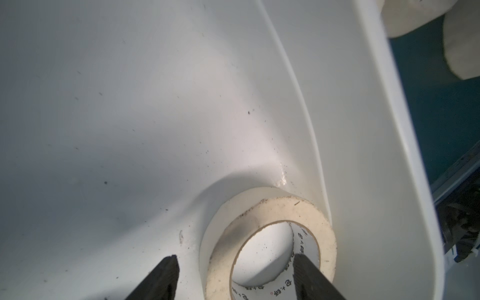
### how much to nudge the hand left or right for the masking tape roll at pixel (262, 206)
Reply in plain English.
About 1.7 centimetres right.

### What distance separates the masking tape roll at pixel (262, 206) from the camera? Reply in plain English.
Estimated at 11.7 centimetres.

